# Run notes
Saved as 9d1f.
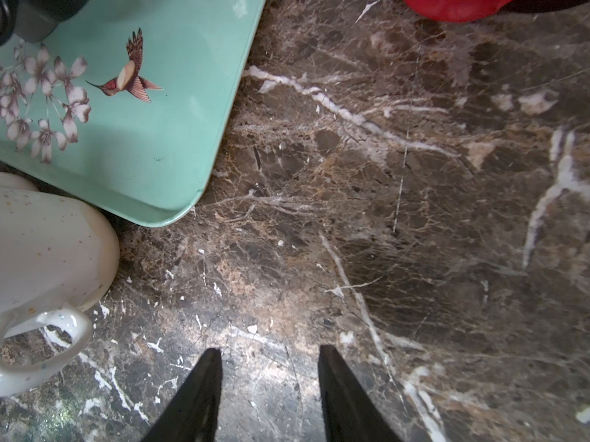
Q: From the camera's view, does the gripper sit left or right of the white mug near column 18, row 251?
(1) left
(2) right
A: (2)
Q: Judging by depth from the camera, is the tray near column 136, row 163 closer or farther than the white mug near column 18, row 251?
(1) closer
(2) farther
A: (2)
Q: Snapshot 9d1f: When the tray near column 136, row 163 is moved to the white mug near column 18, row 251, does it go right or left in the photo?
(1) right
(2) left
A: (2)
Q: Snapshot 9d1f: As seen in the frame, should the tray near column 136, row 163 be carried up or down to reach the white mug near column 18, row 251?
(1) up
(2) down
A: (2)
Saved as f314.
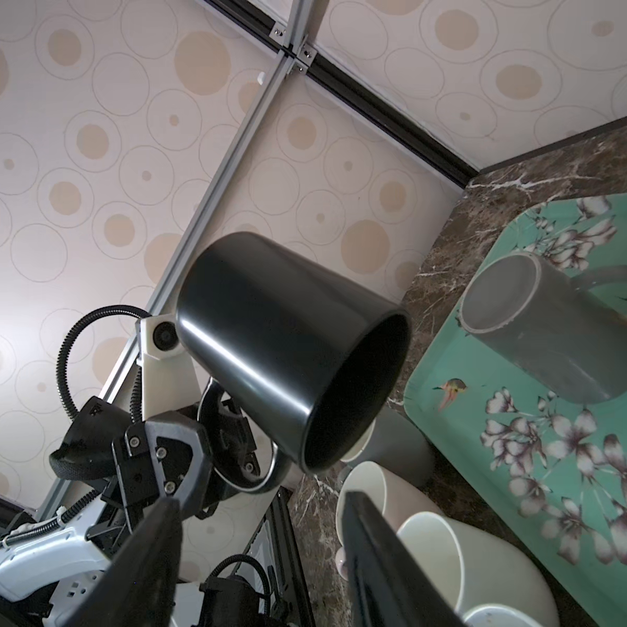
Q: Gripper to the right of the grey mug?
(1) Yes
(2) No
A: (2)
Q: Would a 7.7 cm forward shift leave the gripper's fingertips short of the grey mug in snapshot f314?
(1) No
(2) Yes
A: (2)
